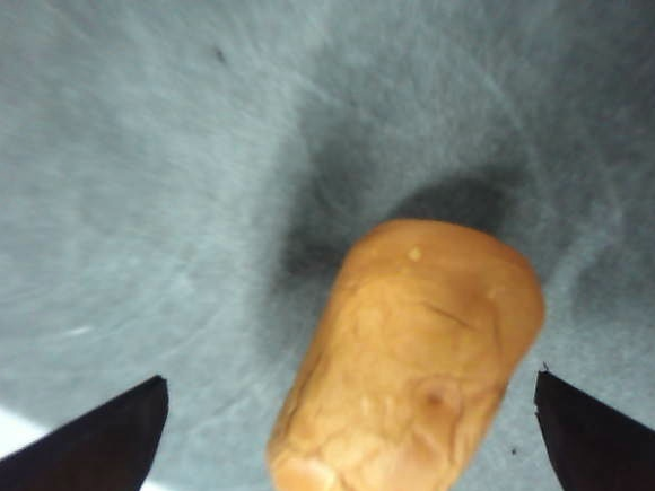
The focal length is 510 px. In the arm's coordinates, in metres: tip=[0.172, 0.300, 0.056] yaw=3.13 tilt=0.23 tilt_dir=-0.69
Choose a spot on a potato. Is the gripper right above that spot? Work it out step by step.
Potato: pixel (409, 383)
Where the gripper would land: (355, 391)
Error right in the picture: about 0.014 m
Error up in the picture: about 0.008 m
Picture right, in the arm's axes = (cos(yaw), sin(yaw)) = (cos(3.13), sin(3.13)) = (-1.000, 0.012)
Picture up, in the arm's axes = (-sin(yaw), cos(yaw)) = (-0.012, -1.000)
Move = error right * picture right + error up * picture up = 0.014 * (-1.000, 0.012) + 0.008 * (-0.012, -1.000) = (-0.014, -0.008) m
Goal = tip + move = (0.172, 0.300) + (-0.014, -0.008) = (0.158, 0.292) m
Length of the move = sqrt((-0.014)^2 + (-0.008)^2) = 0.016 m
Lined up (within 0.02 m)? 0.016 < 0.02, so yes
